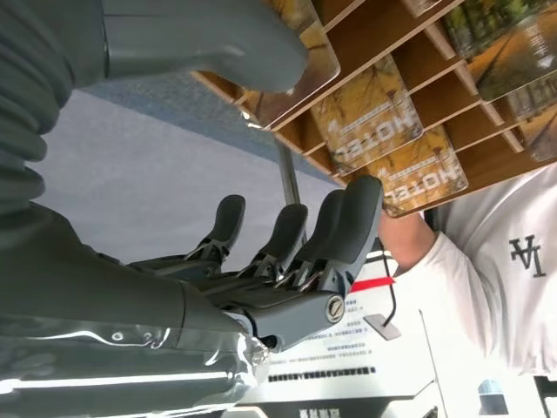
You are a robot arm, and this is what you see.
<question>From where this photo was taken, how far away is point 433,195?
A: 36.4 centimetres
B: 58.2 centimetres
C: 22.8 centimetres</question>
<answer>C: 22.8 centimetres</answer>
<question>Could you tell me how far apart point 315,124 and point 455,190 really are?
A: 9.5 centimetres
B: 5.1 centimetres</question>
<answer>A: 9.5 centimetres</answer>
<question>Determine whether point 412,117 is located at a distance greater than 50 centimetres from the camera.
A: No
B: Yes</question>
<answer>A: No</answer>
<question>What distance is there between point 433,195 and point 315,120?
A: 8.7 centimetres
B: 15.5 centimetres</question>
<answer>A: 8.7 centimetres</answer>
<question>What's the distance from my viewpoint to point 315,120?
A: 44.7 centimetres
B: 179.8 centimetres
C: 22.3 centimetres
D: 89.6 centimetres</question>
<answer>C: 22.3 centimetres</answer>
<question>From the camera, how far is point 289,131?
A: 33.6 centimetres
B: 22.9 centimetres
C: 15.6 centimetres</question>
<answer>B: 22.9 centimetres</answer>
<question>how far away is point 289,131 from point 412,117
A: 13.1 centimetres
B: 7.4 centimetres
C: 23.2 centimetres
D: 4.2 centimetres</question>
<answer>B: 7.4 centimetres</answer>
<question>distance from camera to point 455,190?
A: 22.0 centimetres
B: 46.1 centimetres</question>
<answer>A: 22.0 centimetres</answer>
